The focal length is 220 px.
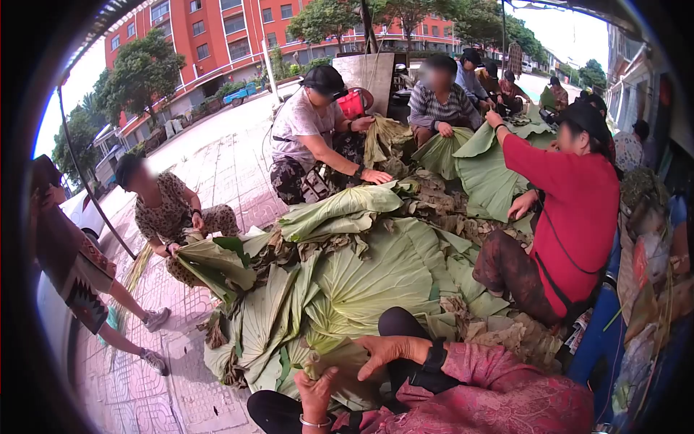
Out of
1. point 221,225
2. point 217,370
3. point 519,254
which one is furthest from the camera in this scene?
point 221,225

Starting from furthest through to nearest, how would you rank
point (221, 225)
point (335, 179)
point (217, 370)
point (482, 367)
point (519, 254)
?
point (335, 179)
point (221, 225)
point (217, 370)
point (519, 254)
point (482, 367)

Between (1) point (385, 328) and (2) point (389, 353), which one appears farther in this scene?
(1) point (385, 328)

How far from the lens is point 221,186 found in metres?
2.009

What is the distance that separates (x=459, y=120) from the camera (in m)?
1.419

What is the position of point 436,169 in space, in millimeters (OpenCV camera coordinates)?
(484, -382, 1478)

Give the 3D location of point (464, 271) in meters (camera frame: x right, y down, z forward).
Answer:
(0.423, 0.208, 0.888)

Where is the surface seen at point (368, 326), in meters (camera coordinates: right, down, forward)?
(0.004, 0.322, 0.645)

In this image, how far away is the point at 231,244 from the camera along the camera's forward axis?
67.6cm

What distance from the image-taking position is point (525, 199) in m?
0.722

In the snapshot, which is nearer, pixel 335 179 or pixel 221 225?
pixel 221 225

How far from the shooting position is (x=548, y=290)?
0.547 metres

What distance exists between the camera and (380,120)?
1083mm

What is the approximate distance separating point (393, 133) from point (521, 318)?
3.356 ft

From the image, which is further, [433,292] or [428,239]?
[428,239]

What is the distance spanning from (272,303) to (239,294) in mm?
358

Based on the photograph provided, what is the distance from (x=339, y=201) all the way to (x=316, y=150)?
0.399 meters

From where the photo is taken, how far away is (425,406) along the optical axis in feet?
0.851

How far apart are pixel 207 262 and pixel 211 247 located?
0.531 feet

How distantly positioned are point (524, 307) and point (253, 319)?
43.68 inches

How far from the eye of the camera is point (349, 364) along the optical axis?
323mm

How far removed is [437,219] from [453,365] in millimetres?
704

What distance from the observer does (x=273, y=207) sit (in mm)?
1612
